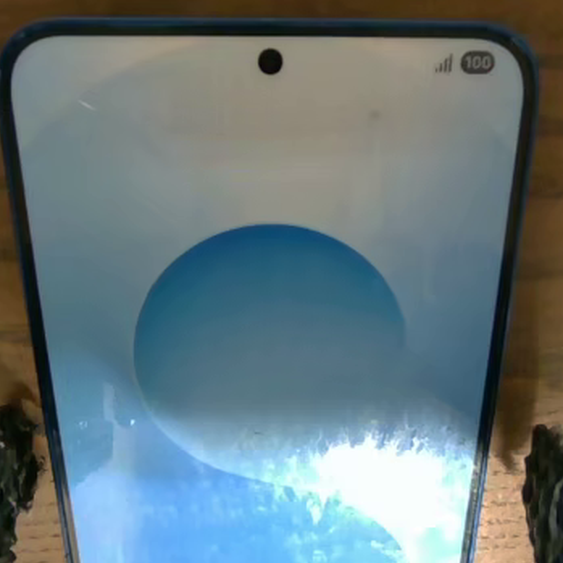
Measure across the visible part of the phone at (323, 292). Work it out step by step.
Actual span: about 7.4 cm
Edges: (26, 292), (510, 292)
Span in pixels = 510 - 26 = 484 px
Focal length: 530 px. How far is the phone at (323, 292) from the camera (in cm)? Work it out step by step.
Depth = focal length * actual span / span in pixels = 530 * 7.4 / 484 = 8.1 cm
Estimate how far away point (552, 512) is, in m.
0.091
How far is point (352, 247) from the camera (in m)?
0.078
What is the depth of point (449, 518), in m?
0.095
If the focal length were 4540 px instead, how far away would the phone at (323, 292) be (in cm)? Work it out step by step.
Depth = focal length * actual span / span in pixels = 4540 * 7.4 / 484 = 69.4 cm
